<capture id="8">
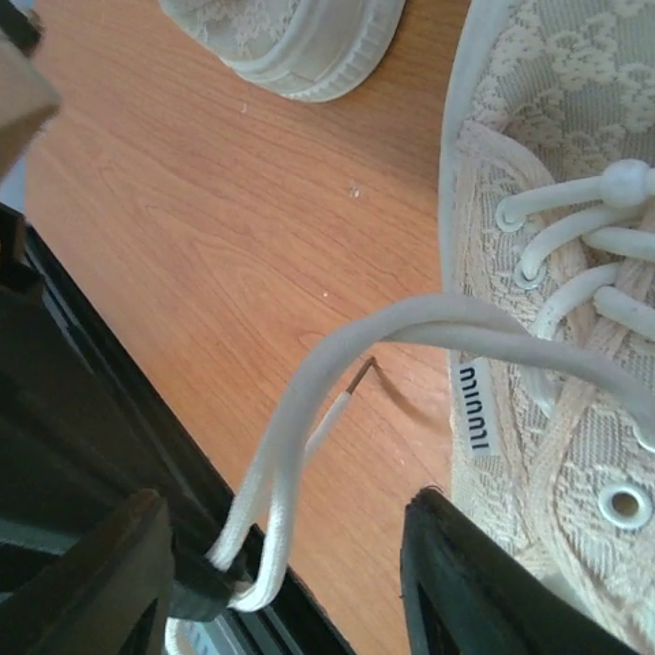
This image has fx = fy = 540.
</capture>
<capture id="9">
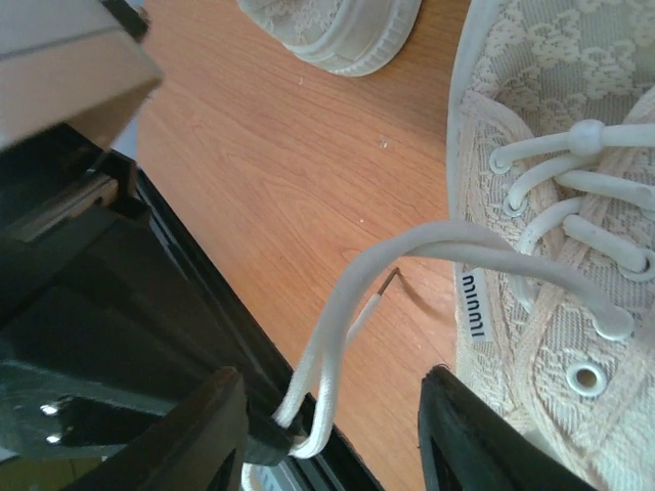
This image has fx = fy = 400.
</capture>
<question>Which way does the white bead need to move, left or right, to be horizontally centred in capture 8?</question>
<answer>Left</answer>
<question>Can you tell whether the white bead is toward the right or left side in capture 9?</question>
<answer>Right</answer>
